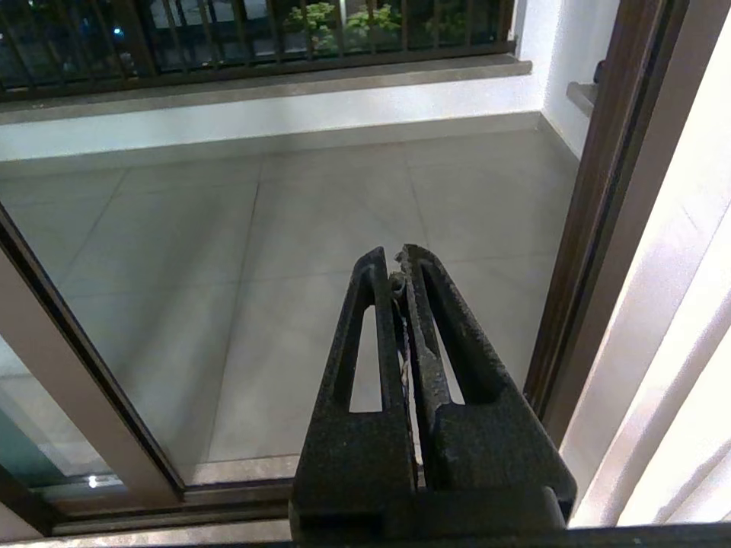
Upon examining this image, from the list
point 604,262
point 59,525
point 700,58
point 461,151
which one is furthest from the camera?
point 461,151

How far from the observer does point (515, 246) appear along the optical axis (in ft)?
4.657

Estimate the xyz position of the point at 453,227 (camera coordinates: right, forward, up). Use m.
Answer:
(0.263, 1.483, 0.139)

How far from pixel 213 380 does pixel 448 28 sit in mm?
1663

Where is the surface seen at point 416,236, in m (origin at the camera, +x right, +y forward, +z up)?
(0.151, 1.485, 0.114)

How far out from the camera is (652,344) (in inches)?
20.59

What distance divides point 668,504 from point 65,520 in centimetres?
114.6

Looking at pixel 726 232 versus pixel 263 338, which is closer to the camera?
pixel 726 232

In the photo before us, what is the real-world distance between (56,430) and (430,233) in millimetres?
1047

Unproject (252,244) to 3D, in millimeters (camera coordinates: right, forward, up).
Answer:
(-347, 1490, 89)

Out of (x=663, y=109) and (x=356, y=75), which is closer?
(x=663, y=109)

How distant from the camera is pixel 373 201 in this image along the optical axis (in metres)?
1.594

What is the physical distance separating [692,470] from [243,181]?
1.537 metres

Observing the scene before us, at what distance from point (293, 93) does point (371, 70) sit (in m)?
0.337

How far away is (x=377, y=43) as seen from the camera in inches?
79.89

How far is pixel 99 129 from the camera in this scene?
1981 mm

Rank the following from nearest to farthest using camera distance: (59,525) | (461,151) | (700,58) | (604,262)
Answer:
(700,58)
(604,262)
(59,525)
(461,151)

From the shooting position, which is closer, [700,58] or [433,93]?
[700,58]

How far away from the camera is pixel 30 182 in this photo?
184.4 cm

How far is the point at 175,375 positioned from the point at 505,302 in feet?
2.842

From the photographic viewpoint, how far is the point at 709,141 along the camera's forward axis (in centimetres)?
40.9

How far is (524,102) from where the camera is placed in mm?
1972

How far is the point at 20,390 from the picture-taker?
2.616 feet
